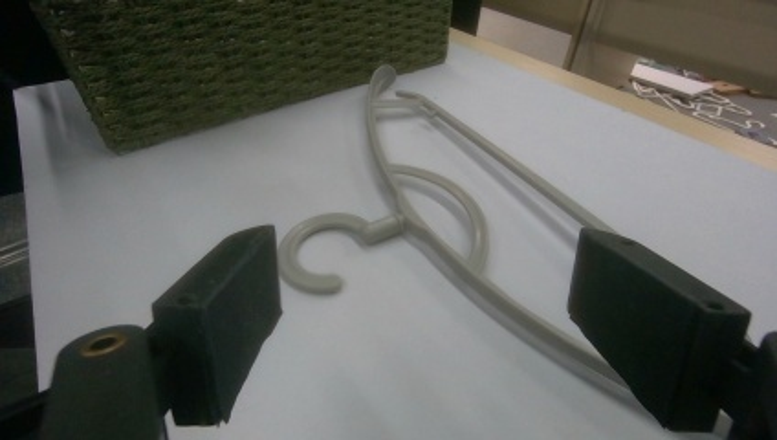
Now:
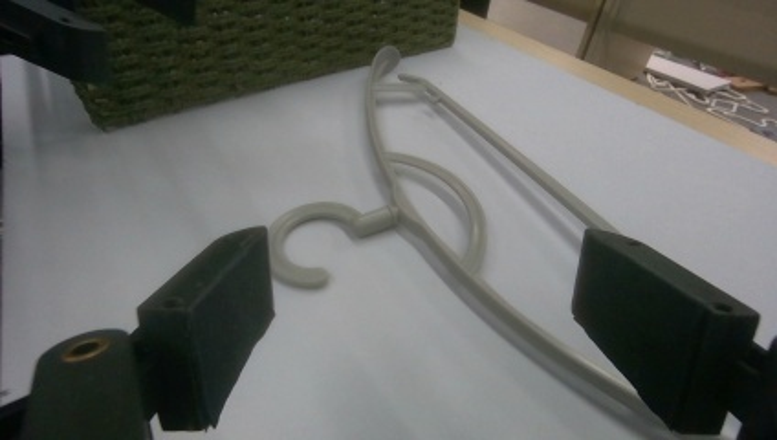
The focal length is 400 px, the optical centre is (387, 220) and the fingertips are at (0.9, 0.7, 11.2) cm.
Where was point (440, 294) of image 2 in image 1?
[448, 294]
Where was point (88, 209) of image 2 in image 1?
[108, 228]
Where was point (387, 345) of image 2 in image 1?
[400, 344]
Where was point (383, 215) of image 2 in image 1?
[390, 223]
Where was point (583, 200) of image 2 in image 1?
[580, 203]
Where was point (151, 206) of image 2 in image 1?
[167, 222]
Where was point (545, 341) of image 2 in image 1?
[550, 334]
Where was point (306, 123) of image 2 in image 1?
[311, 141]
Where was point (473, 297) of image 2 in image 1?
[480, 296]
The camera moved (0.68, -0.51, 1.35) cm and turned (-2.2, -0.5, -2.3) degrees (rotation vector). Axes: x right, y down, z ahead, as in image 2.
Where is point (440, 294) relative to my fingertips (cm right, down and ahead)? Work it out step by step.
Same point in image 1: (448, 294)
Lens distortion: small
Without the rotation = (448, 294) rotated by (2.2, 0.5, 2.3) degrees = (448, 281)
Disparity in y = 281 - 294 = -13 px
Pixels from centre = 281 - 220 = 61 px
Depth = (focal length * move down - pixels from centre * move ahead) / disparity = (400 * (-0.51) - 61 * 1.35) / (-13) = (-204 - 82.35) / (-13) = -286.35 / (-13) = 22.0 cm
Right of the camera = (x - centre x) * depth / focal length = (440 - 387) * 22.0 / 400 = 2.9 cm
Down from the camera = (y - centre y) * depth / focal length = (294 - 220) * 22.0 / 400 = 4.1 cm
From the fingertips = (right, down, depth) - fingertips = (2.9, 4.1, 22.0) - (0.9, 0.7, 11.2) = (2.0, 3.4, 10.8) cm
Would closing now pinch that exact spot? no
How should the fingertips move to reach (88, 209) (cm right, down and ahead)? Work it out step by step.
Same point in image 1: (108, 228)
Lens distortion: small
Without the rotation = (108, 228) rotated by (2.2, 0.5, 2.3) degrees = (113, 202)
Disparity in x = 113 - 88 = 25 px
Pixels from centre = 113 - 387 = -274 px
Depth = (focal length * move right - pixels from centre * move ahead) / disparity = (400 * 0.68 - (-274) * 1.35) / 25 = (272 - (-369.9)) / 25 = 641.9 / 25 = 25.7 cm
Right of the camera ~ -19.4 cm
Down from the camera ~ -0.7 cm
From the fingertips = (right, down, depth) - fingertips = (-19.4, -0.7, 25.7) - (0.9, 0.7, 11.2) = (-20.3, -1.4, 14.5) cm
Would closing now pinch that exact spot? no
